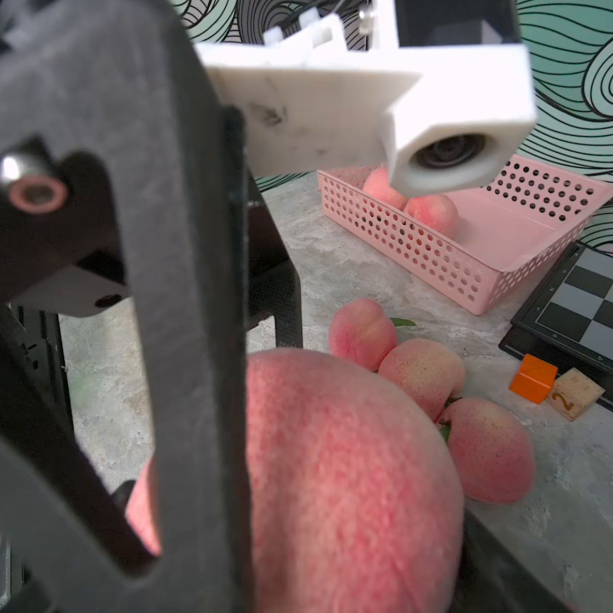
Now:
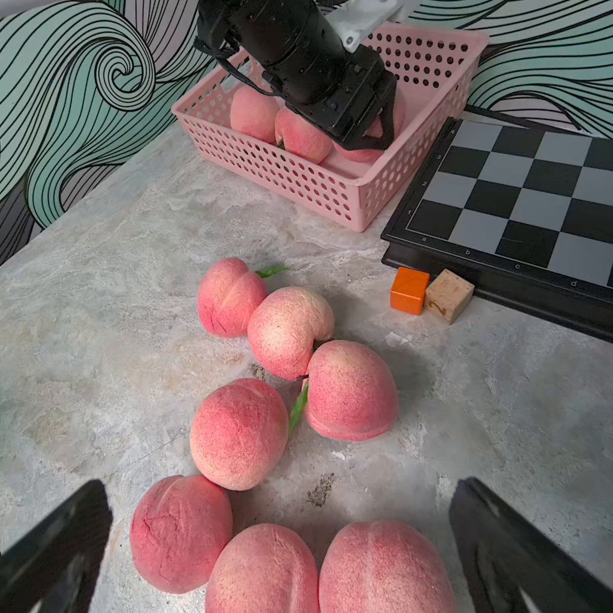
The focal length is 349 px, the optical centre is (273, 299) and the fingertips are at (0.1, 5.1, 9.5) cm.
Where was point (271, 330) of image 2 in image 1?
[416, 370]
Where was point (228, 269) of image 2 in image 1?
[370, 307]
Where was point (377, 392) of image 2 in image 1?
[525, 456]
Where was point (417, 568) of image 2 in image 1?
out of view
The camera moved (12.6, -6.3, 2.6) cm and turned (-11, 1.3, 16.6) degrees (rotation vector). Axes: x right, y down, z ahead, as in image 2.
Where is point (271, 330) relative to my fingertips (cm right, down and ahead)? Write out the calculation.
Match in image 1: (416, 370)
Lens distortion: small
Corrected for the turn = (416, 370) rotated by (11, -1.3, -16.6) degrees = (410, 261)
Disparity in x = 410 - 271 = 139 px
Pixels from centre = 410 - 273 = 137 px
Depth = (focal length · move right - pixels from centre · move ahead) / disparity = (349 · 12.6 - 137 · 2.6) / 139 = (4397.4 - 356.2) / 139 = 4041.2 / 139 = 29.1 cm
Right of the camera ≈ -0.2 cm
Down from the camera ≈ 2.4 cm
Offset = (right, down, depth) - fingertips = (-0.2, 2.4, 29.1) - (0.1, 5.1, 9.5) = (-0.3, -2.7, 19.6) cm
Between the fingers? no
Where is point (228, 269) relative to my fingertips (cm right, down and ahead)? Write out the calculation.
Match in image 1: (370, 307)
Lens distortion: small
Corrected for the turn = (370, 307) rotated by (11, -1.3, -16.6) degrees = (352, 213)
Disparity in x = 352 - 228 = 124 px
Pixels from centre = 352 - 273 = 79 px
Depth = (focal length · move right - pixels from centre · move ahead) / disparity = (349 · 12.6 - 79 · 2.6) / 124 = (4397.4 - 205.4) / 124 = 4192 / 124 = 33.8 cm
Right of the camera ≈ -4.4 cm
Down from the camera ≈ -2.7 cm
Offset = (right, down, depth) - fingertips = (-4.4, -2.7, 33.8) - (0.1, 5.1, 9.5) = (-4.5, -7.8, 24.3) cm
Between the fingers? no
